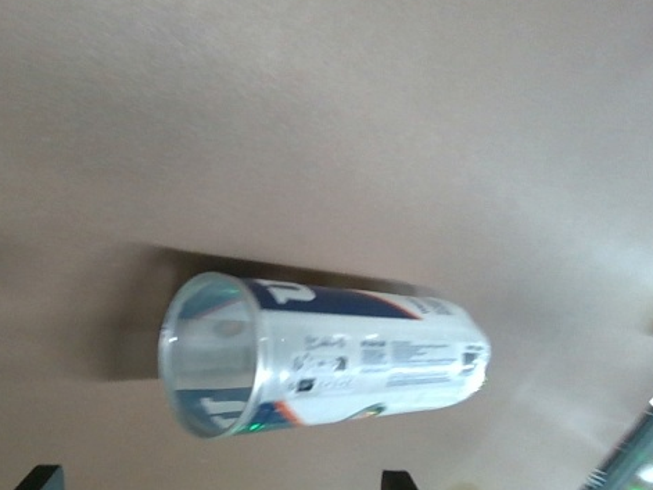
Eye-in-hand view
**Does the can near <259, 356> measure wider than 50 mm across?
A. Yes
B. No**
A

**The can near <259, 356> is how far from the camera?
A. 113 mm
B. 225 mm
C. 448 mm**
B

